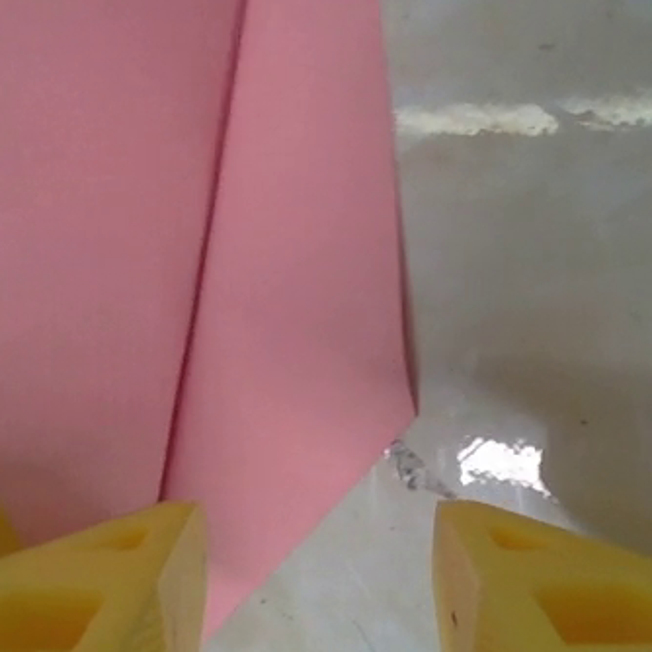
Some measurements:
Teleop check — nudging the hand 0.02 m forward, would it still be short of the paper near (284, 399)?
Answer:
yes
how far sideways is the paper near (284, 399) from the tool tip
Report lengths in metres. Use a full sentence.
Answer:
Measured sideways from the fingers, the position of the paper near (284, 399) is 0.006 m to the left.
